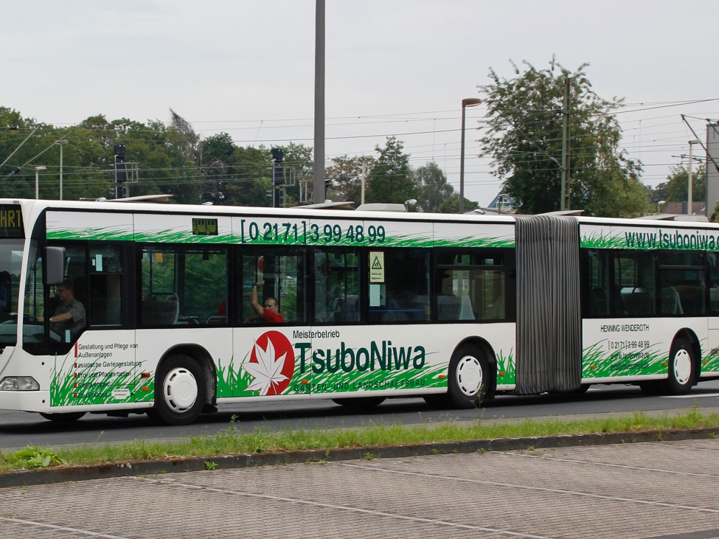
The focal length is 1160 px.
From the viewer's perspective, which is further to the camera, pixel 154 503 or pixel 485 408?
pixel 485 408

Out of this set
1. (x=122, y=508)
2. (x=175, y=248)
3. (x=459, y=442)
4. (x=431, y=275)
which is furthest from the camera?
(x=431, y=275)

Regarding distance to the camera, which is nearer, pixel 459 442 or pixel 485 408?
pixel 459 442

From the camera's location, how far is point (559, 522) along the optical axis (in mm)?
8386

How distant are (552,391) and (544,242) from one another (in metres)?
2.34

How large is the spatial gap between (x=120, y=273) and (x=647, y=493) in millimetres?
6931

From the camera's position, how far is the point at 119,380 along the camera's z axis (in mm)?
13635

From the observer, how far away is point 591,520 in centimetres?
848

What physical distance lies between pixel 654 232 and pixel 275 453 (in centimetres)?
1113

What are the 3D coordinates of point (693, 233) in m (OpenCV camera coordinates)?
(5.86, -0.63, 20.56)

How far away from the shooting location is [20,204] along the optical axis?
13.1 meters

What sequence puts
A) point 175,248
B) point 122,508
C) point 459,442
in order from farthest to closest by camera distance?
point 175,248 > point 459,442 > point 122,508

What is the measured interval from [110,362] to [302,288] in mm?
3108

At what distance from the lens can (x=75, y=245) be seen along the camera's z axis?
13.5 m

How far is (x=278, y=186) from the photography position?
1840 inches

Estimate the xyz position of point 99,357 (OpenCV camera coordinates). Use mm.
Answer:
(-3041, 1029, 13495)

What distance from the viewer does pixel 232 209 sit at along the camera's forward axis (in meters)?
15.0

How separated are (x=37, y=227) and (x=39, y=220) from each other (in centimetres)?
8

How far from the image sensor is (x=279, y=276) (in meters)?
15.5

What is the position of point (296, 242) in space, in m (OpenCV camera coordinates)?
(-0.86, -0.37, 15.64)

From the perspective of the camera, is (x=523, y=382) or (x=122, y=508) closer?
(x=122, y=508)

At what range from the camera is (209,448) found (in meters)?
10.6

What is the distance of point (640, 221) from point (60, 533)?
46.8 ft
